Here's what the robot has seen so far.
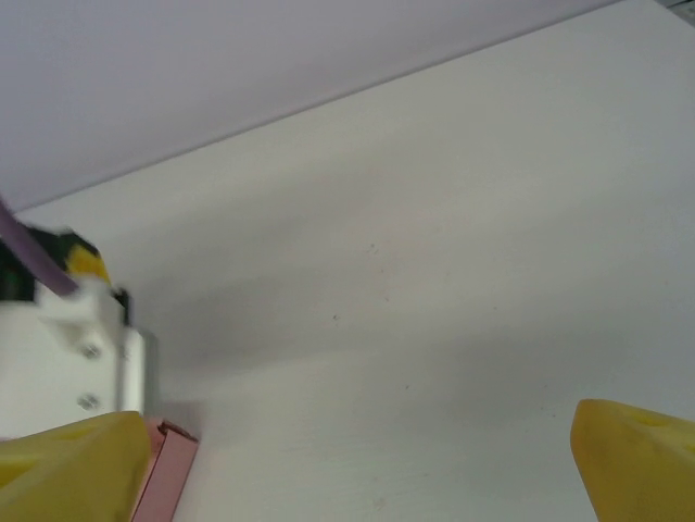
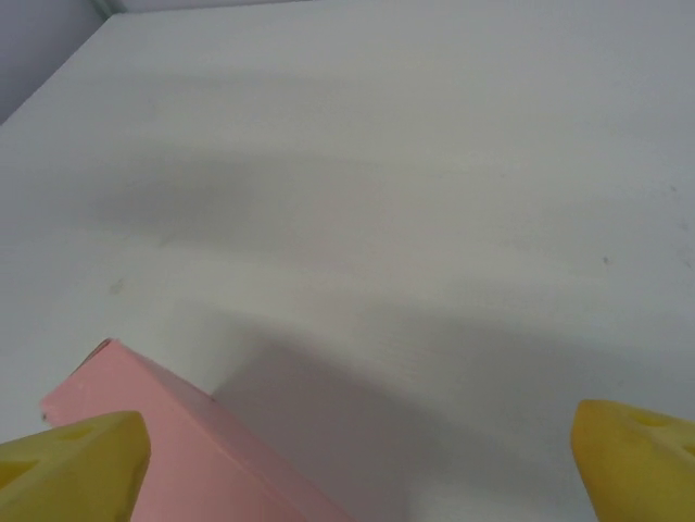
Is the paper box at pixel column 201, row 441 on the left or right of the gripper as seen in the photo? Left
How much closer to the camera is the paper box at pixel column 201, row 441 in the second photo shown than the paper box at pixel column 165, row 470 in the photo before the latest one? 4.4 inches
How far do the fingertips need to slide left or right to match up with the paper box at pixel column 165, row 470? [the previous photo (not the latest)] 4.9 inches to the left
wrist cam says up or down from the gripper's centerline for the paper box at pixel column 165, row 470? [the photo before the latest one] Down
